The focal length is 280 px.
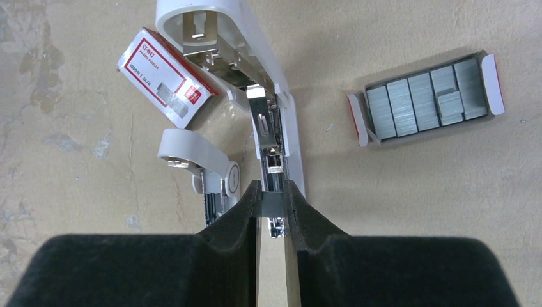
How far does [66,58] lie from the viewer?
0.226 metres

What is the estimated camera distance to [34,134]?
0.249 metres

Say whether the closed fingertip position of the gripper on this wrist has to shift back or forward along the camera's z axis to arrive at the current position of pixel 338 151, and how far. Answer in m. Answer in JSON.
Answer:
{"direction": "forward", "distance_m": 0.046}

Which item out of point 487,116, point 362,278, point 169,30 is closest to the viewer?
point 362,278

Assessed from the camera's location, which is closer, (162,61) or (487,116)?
(487,116)

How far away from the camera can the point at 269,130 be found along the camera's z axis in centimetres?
16.3

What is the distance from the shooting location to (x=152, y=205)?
23.6cm

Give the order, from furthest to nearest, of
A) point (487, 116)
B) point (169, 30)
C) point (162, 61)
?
point (162, 61) > point (487, 116) > point (169, 30)

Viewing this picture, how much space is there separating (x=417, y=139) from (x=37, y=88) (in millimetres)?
309

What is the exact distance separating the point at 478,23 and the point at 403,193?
0.113 m

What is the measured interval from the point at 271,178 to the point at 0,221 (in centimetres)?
29.8

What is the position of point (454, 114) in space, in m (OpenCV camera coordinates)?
(0.107, -0.027, 0.166)

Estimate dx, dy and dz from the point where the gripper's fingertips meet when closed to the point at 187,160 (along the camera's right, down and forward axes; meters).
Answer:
(-0.046, -0.014, 0.000)

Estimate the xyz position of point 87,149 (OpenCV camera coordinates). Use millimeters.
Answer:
(-164, -7, 239)

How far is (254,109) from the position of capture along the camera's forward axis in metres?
0.157

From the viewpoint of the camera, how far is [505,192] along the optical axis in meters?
0.178

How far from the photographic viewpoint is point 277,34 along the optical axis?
18.9 centimetres

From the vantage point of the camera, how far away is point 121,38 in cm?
21.3

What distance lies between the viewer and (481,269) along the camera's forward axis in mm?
32

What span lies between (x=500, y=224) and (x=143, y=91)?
26.3 cm

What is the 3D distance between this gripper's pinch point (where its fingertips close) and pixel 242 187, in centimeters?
7.1

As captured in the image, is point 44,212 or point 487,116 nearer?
point 487,116

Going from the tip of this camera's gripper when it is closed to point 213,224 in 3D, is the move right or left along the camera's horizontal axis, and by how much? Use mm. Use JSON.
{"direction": "left", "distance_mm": 18}

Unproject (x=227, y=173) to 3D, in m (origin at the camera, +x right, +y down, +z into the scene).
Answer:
(-0.033, 0.010, 0.190)

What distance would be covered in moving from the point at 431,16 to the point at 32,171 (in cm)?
35.0

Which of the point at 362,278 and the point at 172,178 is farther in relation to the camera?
the point at 172,178

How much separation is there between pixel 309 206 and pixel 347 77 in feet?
0.371
